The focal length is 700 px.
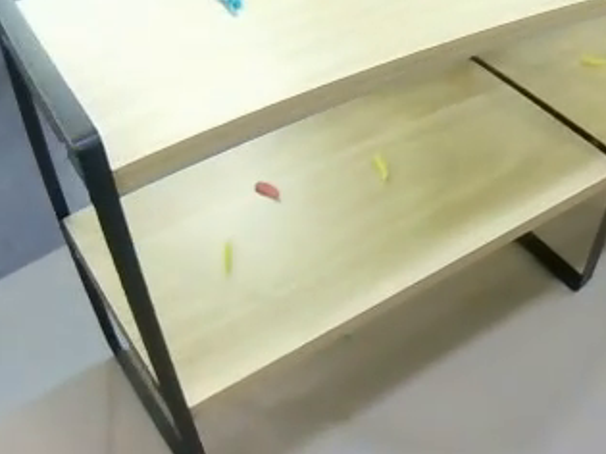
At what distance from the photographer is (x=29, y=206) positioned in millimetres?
2100

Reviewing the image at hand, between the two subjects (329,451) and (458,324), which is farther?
(458,324)

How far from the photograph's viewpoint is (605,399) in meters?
0.56

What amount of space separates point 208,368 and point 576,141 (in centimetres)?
36.1

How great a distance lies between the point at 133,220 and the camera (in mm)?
513

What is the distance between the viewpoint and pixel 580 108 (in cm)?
59.2

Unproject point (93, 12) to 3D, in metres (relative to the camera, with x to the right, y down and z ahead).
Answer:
(-0.118, -0.122, 0.370)

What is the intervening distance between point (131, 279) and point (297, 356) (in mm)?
156

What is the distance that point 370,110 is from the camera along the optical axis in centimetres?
59.4

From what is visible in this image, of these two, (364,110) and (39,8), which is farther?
(364,110)

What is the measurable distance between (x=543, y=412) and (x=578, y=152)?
22.4cm

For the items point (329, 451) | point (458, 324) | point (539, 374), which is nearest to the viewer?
point (329, 451)

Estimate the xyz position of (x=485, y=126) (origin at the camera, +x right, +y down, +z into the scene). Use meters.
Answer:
(0.153, -0.088, 0.576)

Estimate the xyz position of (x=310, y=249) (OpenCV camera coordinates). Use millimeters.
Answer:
(5, 15, 485)

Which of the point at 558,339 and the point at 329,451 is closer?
the point at 329,451

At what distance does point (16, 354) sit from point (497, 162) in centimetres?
150.4

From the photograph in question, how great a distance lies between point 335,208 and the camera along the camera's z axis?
0.51 meters

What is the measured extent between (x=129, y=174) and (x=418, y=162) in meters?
0.32

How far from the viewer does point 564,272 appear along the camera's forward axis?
2.161 ft

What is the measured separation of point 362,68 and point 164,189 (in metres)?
0.26

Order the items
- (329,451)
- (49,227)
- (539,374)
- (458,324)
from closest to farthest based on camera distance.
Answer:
(329,451) → (539,374) → (458,324) → (49,227)

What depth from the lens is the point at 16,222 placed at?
205.8 centimetres

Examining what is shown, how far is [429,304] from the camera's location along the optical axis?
64.3cm
